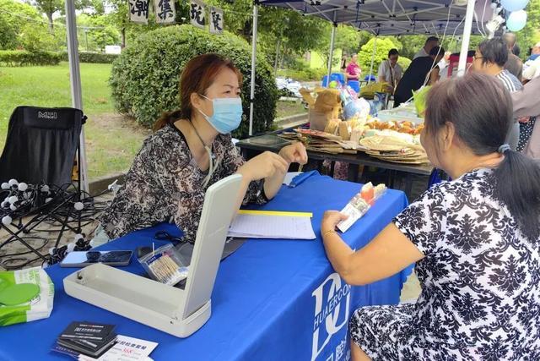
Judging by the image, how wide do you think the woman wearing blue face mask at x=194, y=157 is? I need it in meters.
0.38
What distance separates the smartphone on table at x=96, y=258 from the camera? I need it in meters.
1.30
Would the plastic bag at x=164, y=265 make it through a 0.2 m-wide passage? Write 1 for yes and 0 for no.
1
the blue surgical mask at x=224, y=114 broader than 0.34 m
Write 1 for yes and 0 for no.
0
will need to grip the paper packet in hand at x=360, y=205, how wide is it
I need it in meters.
0.06
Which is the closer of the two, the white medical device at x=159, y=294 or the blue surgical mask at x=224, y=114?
white medical device
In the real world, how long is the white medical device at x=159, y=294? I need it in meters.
0.36
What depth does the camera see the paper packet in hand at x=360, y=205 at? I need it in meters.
1.68
